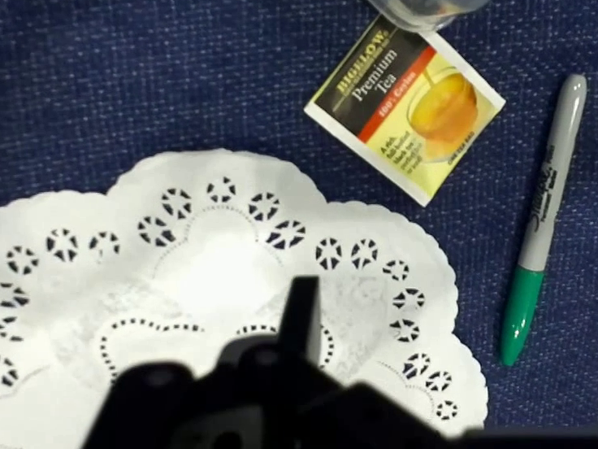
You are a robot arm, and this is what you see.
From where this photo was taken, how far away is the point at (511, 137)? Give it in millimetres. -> 244 millimetres
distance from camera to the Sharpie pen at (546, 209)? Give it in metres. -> 0.242 metres
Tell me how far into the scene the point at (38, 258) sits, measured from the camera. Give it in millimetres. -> 243 millimetres
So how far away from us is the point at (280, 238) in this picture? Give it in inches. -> 9.7 inches
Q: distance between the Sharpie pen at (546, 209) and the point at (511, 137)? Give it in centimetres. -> 3.4 centimetres
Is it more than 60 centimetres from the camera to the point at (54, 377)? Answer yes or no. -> no
